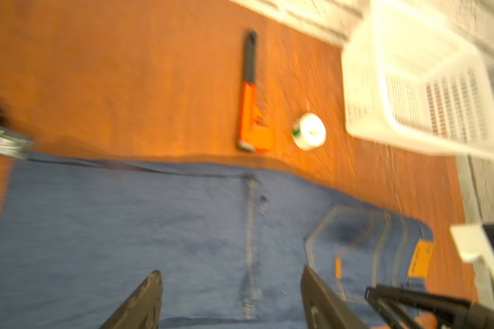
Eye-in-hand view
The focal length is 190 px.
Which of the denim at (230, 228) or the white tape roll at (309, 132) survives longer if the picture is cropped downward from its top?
the denim
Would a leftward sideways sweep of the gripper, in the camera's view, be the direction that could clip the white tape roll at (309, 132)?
no
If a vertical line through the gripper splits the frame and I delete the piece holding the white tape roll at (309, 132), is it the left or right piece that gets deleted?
right
